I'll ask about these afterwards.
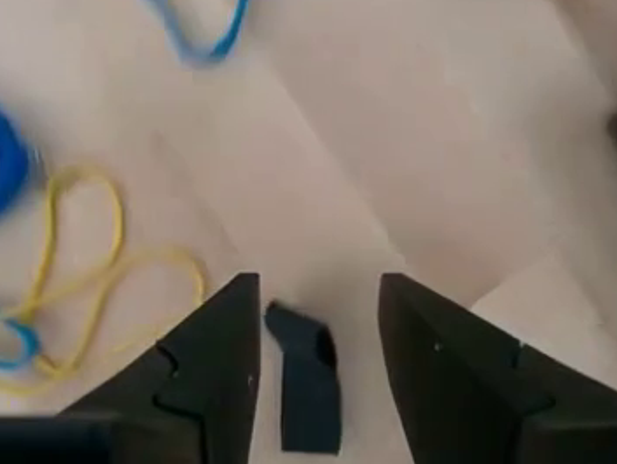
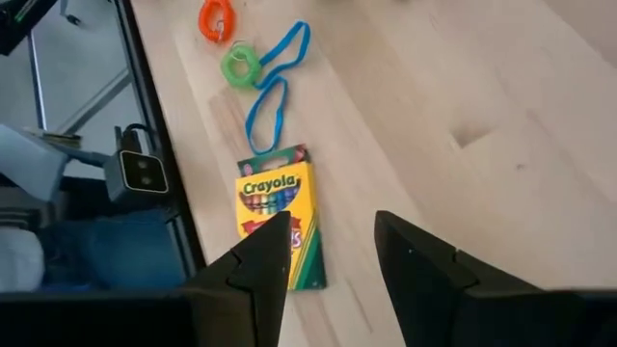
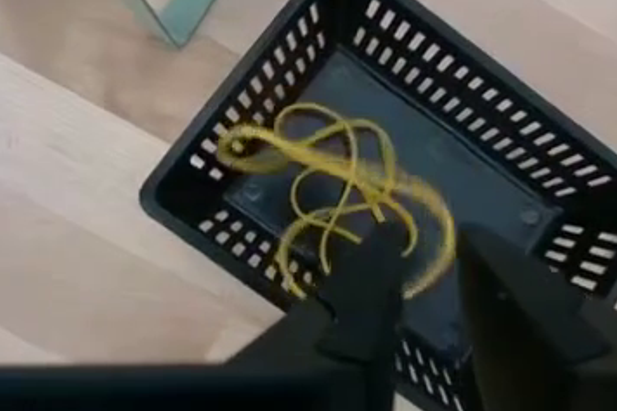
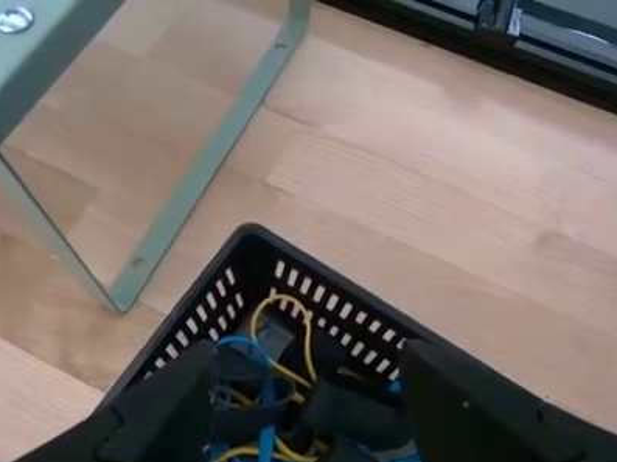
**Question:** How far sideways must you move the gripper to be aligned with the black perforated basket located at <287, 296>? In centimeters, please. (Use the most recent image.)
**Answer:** Left by 0.2 cm

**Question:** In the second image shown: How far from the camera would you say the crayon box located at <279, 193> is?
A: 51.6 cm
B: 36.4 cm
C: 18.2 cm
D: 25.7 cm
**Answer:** D

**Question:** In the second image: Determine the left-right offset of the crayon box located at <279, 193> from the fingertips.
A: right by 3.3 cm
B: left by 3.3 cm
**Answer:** B

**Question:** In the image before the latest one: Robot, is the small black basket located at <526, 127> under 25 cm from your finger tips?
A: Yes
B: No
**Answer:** A

